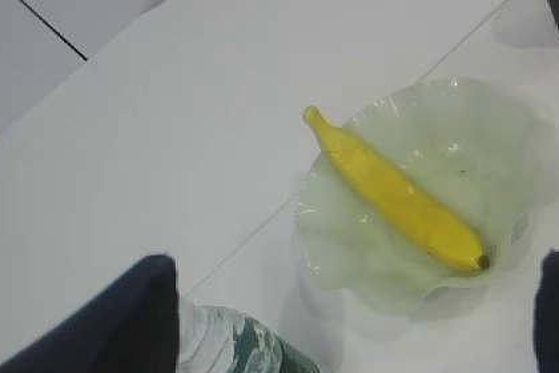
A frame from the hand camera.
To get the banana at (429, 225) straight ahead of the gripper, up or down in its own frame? Down
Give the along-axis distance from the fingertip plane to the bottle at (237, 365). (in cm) 24 cm
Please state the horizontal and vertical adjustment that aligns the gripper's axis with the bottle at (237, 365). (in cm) Left 7 cm and down 22 cm
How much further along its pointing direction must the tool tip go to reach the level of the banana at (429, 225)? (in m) 0.36 m
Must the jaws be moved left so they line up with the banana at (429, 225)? Nope
